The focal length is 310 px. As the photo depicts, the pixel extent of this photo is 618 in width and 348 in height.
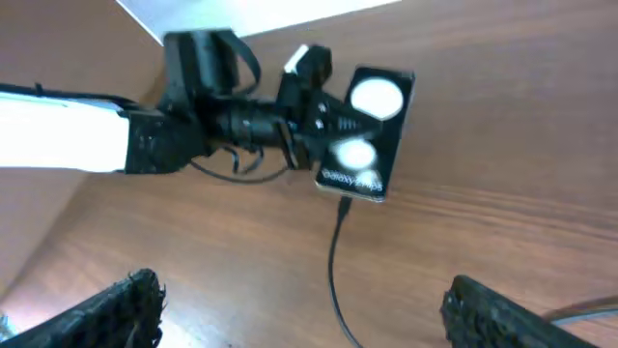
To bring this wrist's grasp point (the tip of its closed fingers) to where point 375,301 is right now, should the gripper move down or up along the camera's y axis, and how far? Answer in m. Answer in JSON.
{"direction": "down", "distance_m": 0.102}

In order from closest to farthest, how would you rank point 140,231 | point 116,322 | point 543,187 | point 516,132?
point 116,322
point 543,187
point 516,132
point 140,231

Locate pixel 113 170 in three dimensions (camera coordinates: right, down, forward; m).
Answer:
(-0.174, -0.002, 0.281)

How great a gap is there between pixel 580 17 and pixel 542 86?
0.382 feet

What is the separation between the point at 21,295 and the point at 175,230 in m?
0.45

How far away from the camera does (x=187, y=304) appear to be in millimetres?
451

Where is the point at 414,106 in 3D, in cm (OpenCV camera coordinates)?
(15.4, -9.3, 44.3)

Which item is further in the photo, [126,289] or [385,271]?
[385,271]

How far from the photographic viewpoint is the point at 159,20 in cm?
90.5

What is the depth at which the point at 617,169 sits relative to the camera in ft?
0.95

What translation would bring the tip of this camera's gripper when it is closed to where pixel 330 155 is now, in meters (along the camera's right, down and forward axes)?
(0.025, -0.053, 0.226)

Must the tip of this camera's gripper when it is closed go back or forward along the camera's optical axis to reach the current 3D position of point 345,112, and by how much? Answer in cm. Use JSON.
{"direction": "forward", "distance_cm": 23.0}

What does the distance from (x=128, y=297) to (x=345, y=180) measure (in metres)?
0.24

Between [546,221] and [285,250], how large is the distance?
0.953 ft

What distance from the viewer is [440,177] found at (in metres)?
0.37

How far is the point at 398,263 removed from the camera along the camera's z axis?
1.121 ft

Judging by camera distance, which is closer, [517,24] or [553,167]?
[553,167]

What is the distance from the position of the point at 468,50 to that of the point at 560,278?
0.32 metres

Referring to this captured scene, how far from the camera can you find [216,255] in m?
0.47

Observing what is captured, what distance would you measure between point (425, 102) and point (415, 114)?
0.073ft

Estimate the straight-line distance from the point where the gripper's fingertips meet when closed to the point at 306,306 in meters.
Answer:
0.30

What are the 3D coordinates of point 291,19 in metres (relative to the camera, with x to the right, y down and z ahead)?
(-0.035, -0.359, 0.733)

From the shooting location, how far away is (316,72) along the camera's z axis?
36.7cm

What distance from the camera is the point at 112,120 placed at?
265mm

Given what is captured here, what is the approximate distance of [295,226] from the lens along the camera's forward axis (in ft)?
1.42

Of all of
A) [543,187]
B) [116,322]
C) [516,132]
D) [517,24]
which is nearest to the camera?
[116,322]
